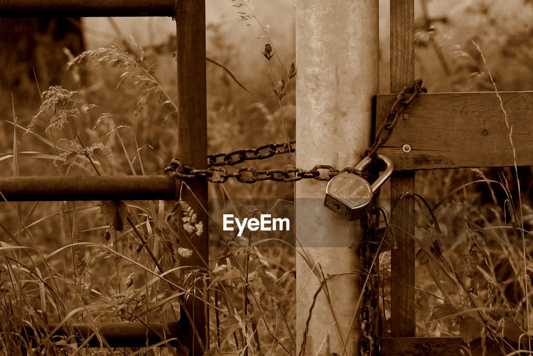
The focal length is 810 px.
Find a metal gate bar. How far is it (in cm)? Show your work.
Location: (111, 334)
Endpoints: (22, 332), (177, 334)
Size in pixels = √((177 − 22)² + (334 − 332)²) = 155 px
Actual size ≈ 20.7 cm
Distance = focal length × actual size / size in pixels = 810 × 20.7 / 155 = 108.2 cm
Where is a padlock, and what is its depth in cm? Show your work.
Location: (355, 190)
Endpoints: (331, 209), (391, 160)
Size in pixels = √((391 − 331)² + (209 − 160)²) = 77 px
Actual size ≈ 9.8 cm
Distance = focal length × actual size / size in pixels = 810 × 9.8 / 77 = 103.1 cm
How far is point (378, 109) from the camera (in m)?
1.072
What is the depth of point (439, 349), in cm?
110.4
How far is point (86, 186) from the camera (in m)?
1.058
